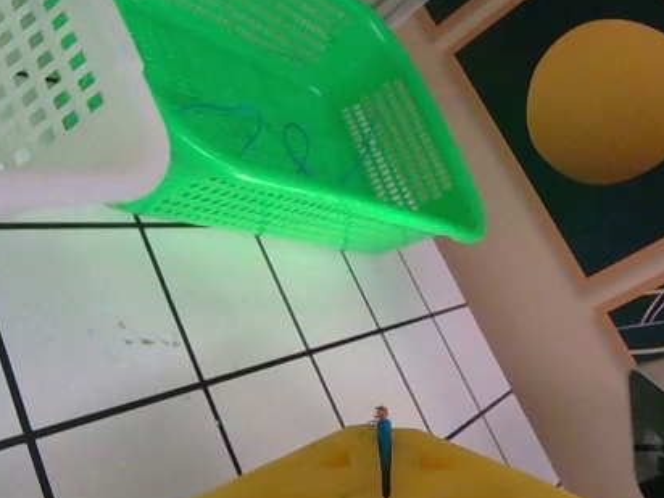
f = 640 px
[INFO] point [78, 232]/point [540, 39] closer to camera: point [78, 232]
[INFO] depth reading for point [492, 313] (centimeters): 73.7
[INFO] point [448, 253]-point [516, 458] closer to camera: point [516, 458]
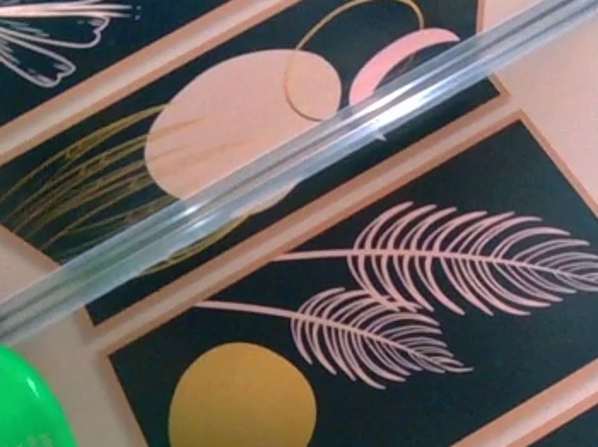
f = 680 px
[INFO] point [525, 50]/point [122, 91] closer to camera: point [122, 91]
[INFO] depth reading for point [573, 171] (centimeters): 83.1
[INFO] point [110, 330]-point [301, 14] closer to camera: point [301, 14]
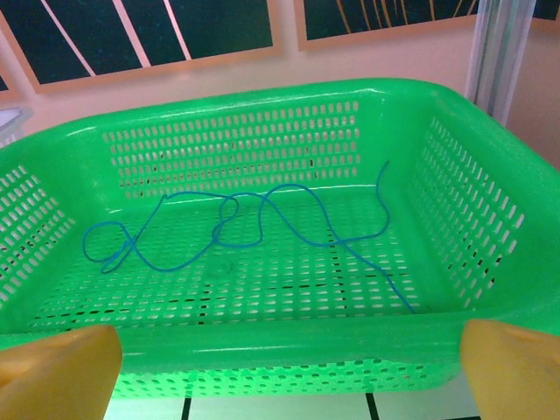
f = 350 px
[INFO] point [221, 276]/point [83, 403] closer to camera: point [83, 403]
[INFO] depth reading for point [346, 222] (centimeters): 29.0
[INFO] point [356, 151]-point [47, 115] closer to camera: point [356, 151]
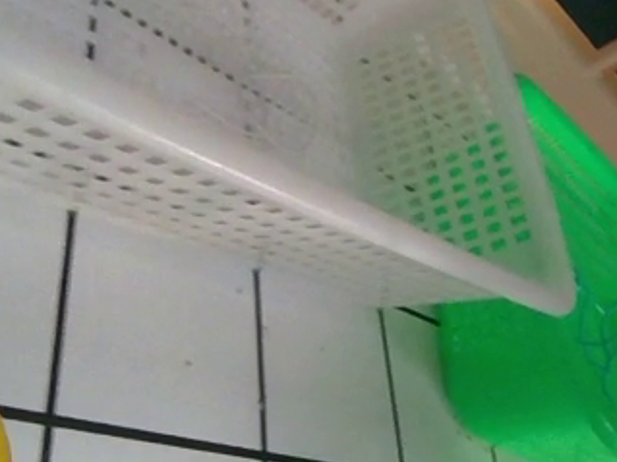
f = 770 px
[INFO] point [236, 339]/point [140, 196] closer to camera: point [140, 196]
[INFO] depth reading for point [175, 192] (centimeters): 26.4
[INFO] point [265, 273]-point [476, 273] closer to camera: point [476, 273]
